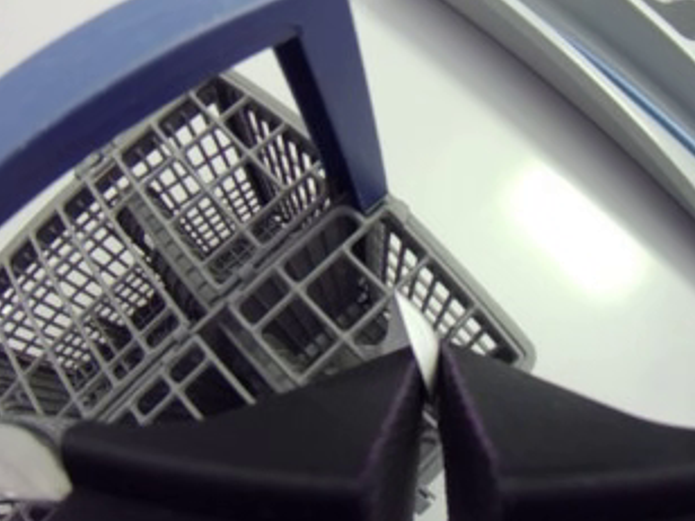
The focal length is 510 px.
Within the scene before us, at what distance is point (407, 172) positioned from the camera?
0.289 meters

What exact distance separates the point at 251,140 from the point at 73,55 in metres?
0.121

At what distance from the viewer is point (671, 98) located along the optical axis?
0.286 m

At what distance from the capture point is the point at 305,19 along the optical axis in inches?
2.88

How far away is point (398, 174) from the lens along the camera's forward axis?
0.289m

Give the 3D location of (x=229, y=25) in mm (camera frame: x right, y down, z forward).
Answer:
(-17, -31, 63)

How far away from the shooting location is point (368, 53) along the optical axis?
32.1 cm

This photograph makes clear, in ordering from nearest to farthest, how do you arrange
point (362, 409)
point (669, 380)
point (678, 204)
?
point (362, 409) < point (669, 380) < point (678, 204)

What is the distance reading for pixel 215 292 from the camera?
0.471 ft

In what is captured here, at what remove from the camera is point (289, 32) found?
0.238 ft

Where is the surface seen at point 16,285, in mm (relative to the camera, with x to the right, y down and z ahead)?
(-117, 11, 152)

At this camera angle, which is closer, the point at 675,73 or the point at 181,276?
the point at 181,276

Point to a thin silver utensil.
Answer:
(405, 330)

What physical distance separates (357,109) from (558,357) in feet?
0.640

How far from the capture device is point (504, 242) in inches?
10.65

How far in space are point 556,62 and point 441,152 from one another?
0.087 metres

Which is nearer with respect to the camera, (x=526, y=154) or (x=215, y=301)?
(x=215, y=301)

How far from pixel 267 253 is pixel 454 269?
53 millimetres
